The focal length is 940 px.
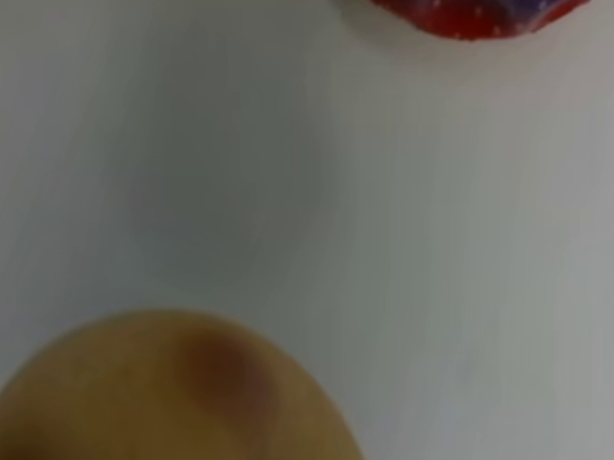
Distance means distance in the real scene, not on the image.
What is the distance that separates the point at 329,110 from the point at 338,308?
4.3cm

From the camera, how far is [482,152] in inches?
7.96

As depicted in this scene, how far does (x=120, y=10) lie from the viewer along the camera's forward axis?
19.7 cm

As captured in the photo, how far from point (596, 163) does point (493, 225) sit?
2.5cm

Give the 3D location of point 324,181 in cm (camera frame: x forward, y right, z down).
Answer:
(20.3, 0.4, -1.0)

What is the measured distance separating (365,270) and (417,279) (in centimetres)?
1.2

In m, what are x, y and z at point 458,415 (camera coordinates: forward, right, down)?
(0.206, 0.033, 0.041)

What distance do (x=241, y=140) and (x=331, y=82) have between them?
0.87 inches

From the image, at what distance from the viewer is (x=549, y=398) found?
20.5 cm

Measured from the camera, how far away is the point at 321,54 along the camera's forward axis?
7.71 inches

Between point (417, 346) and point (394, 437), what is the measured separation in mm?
22

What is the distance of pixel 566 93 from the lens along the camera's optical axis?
20.0 cm

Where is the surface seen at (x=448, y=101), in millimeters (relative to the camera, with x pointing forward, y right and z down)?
(200, 30, -27)

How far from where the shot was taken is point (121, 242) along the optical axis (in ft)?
0.668

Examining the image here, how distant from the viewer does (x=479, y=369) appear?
0.672 ft

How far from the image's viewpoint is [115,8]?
0.197m

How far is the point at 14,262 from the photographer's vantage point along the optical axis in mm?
207

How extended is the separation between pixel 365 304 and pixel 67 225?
6.6cm
